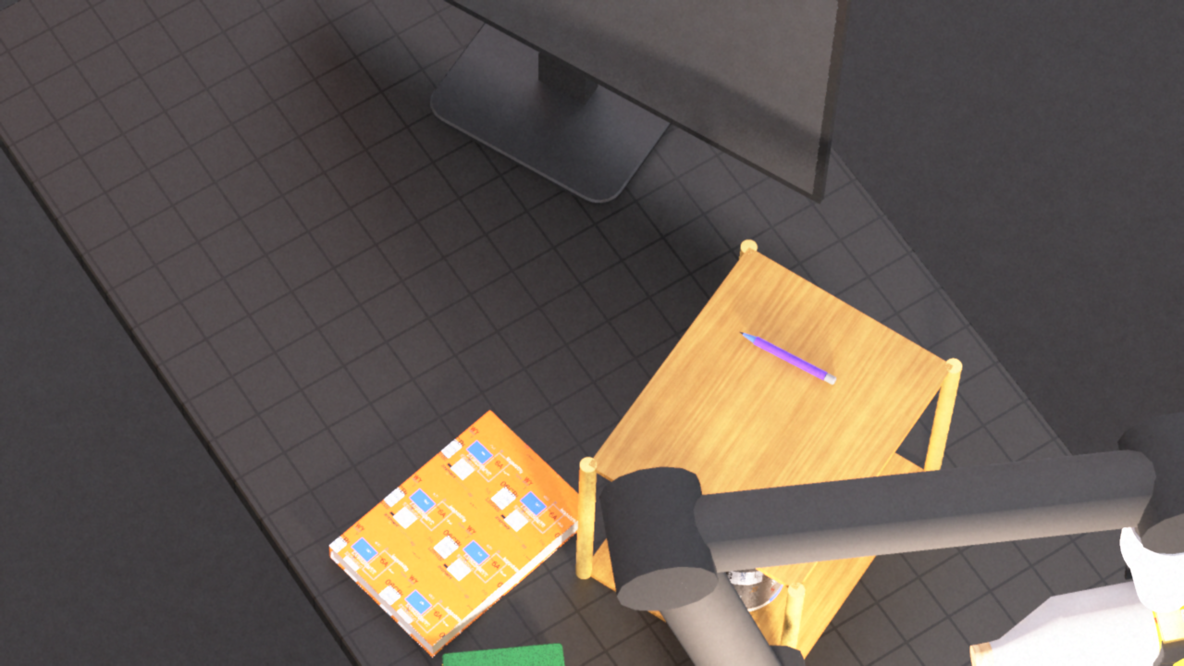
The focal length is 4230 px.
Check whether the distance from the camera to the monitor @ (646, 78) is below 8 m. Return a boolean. true
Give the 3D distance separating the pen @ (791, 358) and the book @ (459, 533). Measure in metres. 0.38 m
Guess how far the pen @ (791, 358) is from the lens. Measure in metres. 3.85 m
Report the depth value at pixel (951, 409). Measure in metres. 3.93 m
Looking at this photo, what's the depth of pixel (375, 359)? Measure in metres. 4.11 m
